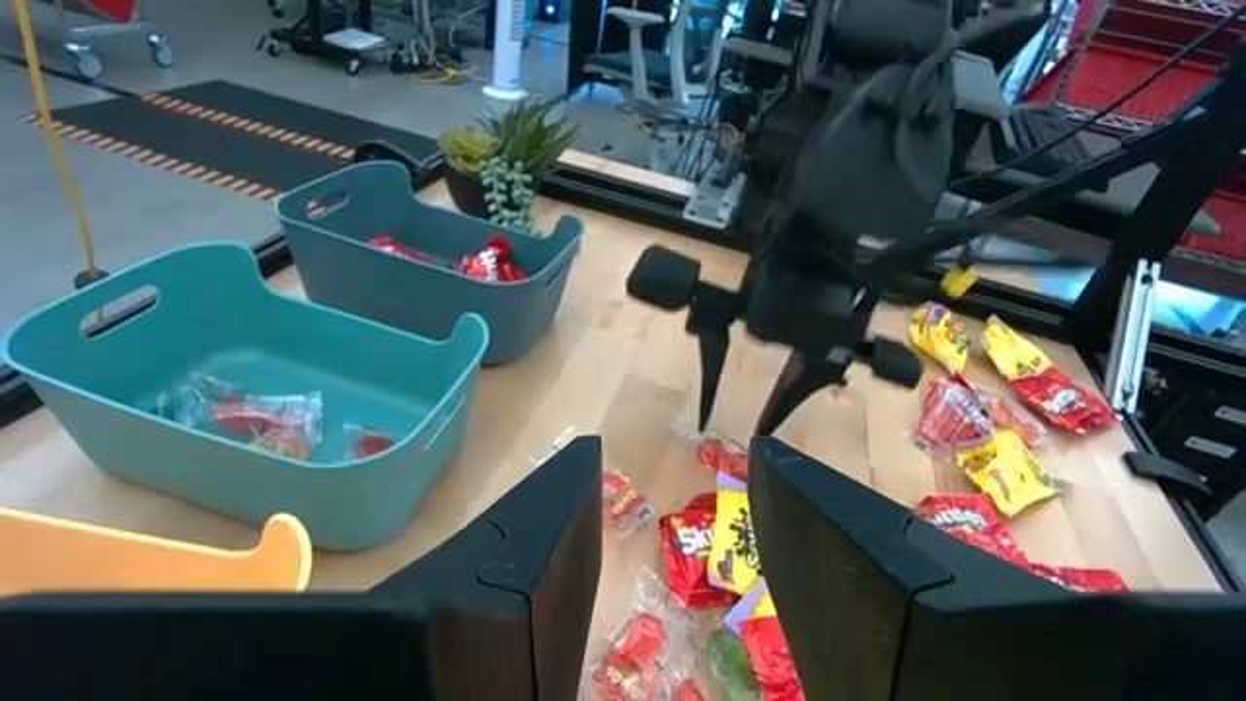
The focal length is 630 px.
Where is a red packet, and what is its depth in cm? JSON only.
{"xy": [686, 526], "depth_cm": 35.1}
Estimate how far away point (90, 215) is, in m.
2.14
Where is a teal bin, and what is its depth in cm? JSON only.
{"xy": [215, 324], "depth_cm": 39.9}
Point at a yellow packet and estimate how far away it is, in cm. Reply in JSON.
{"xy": [1001, 466], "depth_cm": 44.8}
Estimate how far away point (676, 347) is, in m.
0.53
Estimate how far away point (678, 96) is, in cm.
340.7
